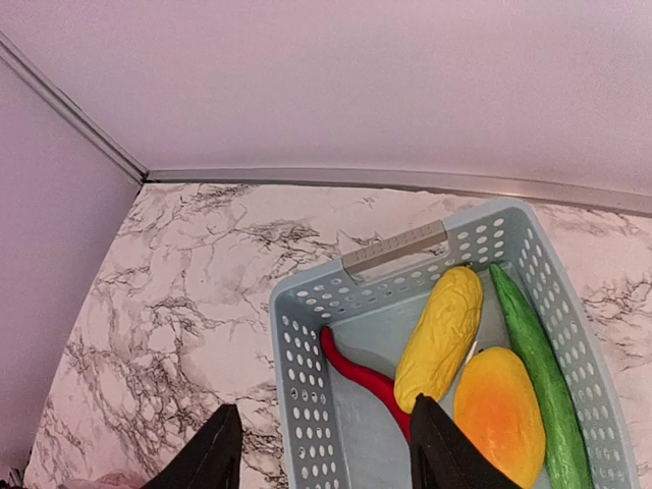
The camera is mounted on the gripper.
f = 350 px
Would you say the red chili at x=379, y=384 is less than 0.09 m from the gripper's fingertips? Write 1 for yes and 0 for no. 0
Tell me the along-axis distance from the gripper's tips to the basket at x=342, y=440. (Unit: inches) 4.1 in.
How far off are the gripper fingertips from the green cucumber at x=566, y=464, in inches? 8.3 in.
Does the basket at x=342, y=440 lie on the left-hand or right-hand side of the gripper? Right.
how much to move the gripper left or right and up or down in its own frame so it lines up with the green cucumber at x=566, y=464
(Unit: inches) Right by 6.7 in, then down by 4.9 in.
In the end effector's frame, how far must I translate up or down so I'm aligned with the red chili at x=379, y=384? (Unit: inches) Down by 5.3 in.
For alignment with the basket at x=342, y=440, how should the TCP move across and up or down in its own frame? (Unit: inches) Right by 0.7 in, then down by 7.3 in.
